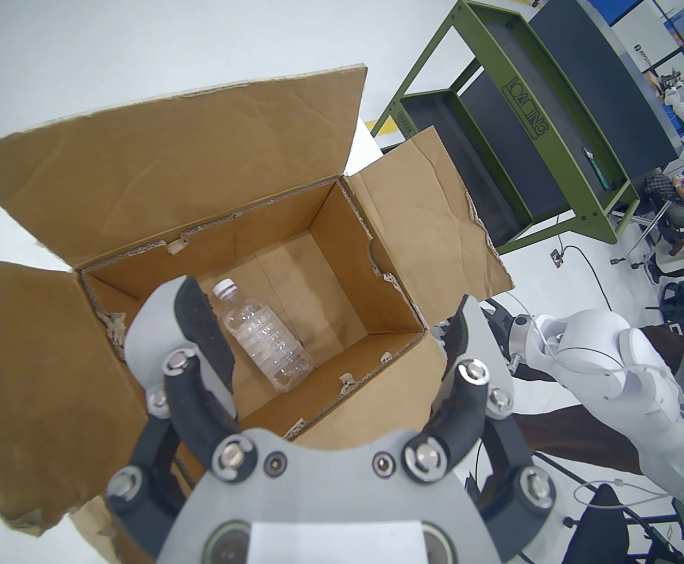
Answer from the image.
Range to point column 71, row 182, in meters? 0.162
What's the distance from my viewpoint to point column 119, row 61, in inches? 40.3
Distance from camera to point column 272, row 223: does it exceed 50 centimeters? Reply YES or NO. NO
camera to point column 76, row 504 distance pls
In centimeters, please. 12.0
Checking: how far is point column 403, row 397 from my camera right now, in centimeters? 29.1
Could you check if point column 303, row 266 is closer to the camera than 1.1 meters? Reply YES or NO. YES
